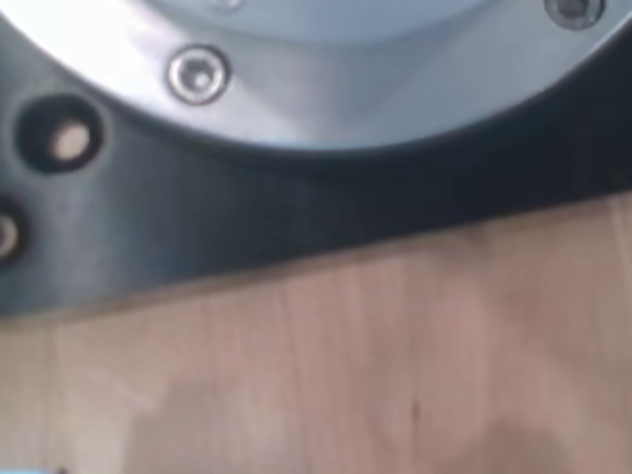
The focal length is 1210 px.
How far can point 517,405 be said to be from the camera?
0.18 m

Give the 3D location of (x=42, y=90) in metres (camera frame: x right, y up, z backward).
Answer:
(-0.039, 0.021, -0.182)

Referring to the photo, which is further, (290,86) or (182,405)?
(182,405)

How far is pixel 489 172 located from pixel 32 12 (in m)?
0.07

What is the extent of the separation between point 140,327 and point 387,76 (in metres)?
0.06

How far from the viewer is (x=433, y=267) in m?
0.18

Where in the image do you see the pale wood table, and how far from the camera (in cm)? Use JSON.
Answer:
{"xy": [461, 349], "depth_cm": 17.9}

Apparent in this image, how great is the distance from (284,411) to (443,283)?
1.17 inches

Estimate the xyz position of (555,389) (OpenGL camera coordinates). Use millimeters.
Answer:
(35, -22, -178)

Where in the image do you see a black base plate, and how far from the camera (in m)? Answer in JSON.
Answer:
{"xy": [401, 180], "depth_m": 0.165}

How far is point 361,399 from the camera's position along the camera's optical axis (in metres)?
0.18

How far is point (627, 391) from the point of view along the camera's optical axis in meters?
0.18

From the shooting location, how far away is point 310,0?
0.12 m

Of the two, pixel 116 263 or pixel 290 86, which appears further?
pixel 116 263

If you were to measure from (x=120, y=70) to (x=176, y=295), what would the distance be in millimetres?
36

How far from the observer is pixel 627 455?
0.18 metres

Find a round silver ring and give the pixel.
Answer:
[337,98]

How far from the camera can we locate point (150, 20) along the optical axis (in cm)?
16.3

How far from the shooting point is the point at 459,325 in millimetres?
179
